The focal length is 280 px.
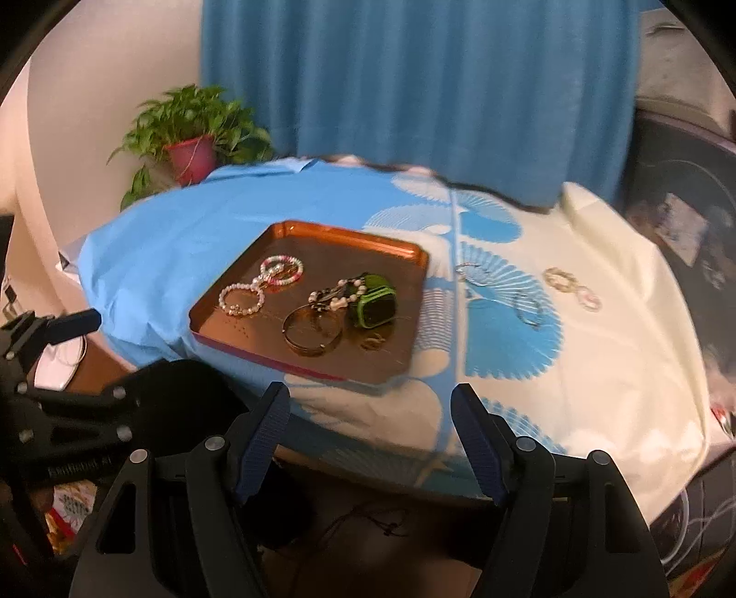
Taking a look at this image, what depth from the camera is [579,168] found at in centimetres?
52.3

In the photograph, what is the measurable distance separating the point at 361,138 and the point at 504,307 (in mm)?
617

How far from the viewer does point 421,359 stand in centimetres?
27.4

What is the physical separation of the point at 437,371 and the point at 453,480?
14.2 centimetres

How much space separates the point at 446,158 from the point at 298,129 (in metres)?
0.412

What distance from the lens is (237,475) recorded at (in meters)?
0.062

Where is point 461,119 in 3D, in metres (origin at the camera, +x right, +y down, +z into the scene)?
(0.217, -0.453, 0.530)

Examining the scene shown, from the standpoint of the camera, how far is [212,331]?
281 millimetres

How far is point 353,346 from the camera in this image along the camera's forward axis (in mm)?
284

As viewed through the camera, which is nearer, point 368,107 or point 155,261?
point 155,261

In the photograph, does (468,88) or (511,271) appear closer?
(511,271)

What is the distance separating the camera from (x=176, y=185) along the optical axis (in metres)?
0.627

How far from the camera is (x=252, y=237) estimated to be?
0.425 metres

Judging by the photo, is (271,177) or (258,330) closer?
(258,330)

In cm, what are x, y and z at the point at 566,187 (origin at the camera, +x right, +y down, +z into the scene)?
(51.4, -32.5, 55.5)

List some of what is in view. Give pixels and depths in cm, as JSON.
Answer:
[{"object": "tray", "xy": [414, 258], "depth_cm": 40.7}]

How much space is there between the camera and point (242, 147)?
0.643 metres

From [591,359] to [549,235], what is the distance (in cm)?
36.8
